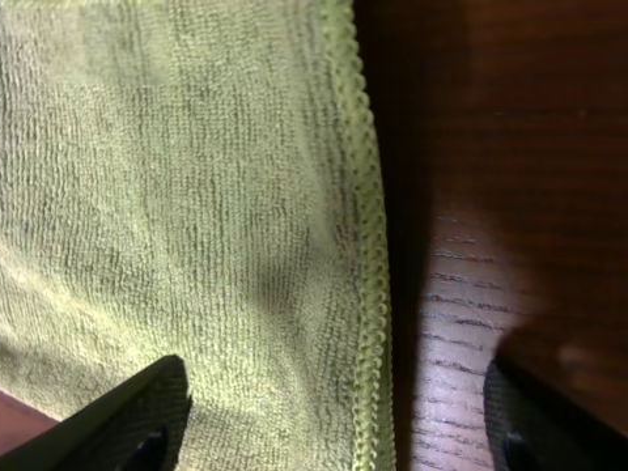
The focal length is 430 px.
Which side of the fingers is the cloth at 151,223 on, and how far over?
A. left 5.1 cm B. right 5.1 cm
A

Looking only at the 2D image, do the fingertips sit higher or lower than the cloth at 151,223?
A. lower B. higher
A

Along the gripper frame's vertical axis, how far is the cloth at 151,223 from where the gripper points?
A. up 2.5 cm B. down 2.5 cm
A

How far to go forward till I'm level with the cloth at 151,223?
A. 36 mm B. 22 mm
A

